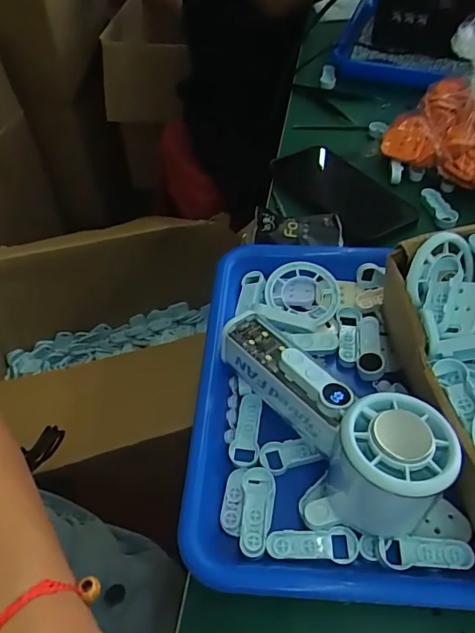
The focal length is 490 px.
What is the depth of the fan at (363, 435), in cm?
28.2
